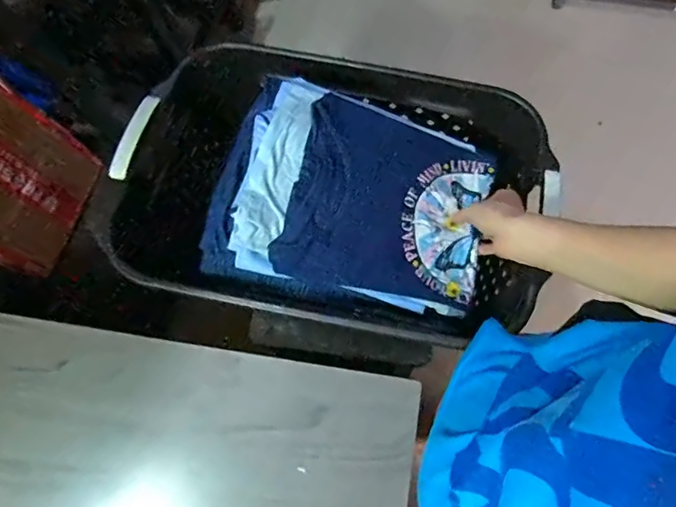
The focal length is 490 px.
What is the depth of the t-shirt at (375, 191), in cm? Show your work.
Edges: (270, 249), (474, 289)
Actual span ≈ 27.1 cm
Span in pixels = √((474 - 270)² + (289 - 249)²) = 208 px
Distance = focal length · actual span / span in pixels = 490 · 27.1 / 208 = 63.8 cm
